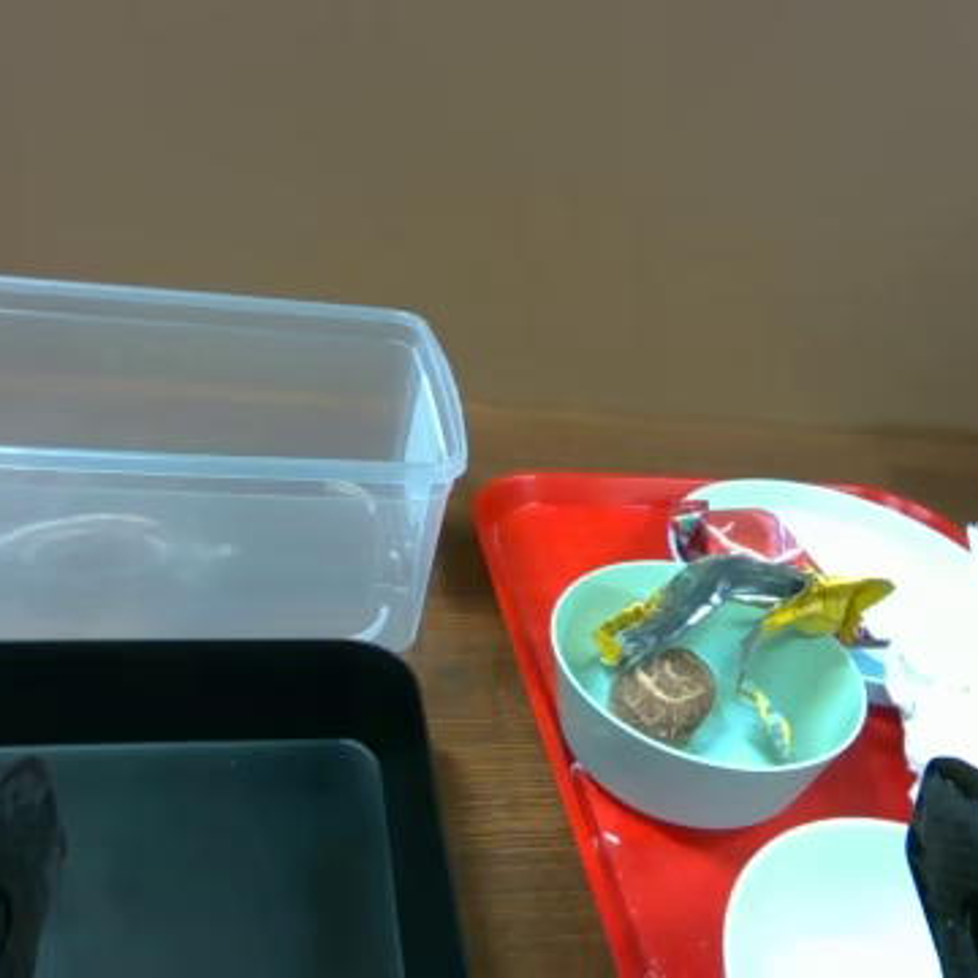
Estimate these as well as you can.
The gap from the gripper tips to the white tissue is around 32.5 cm.
